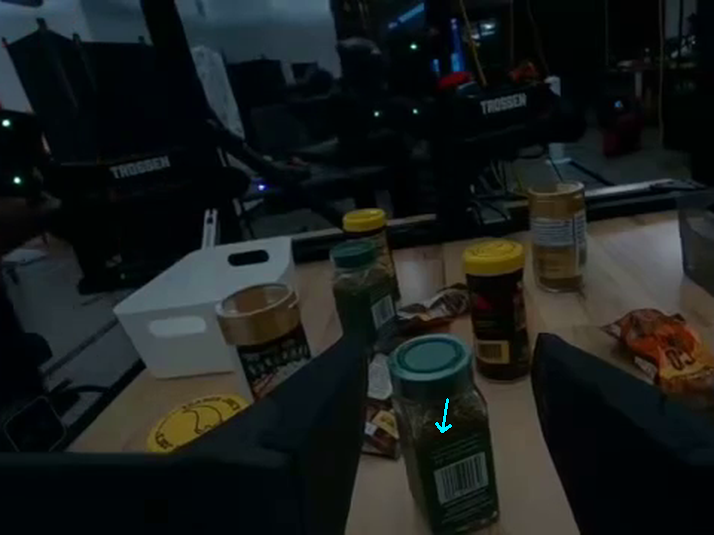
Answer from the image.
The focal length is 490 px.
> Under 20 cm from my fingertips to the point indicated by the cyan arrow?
yes
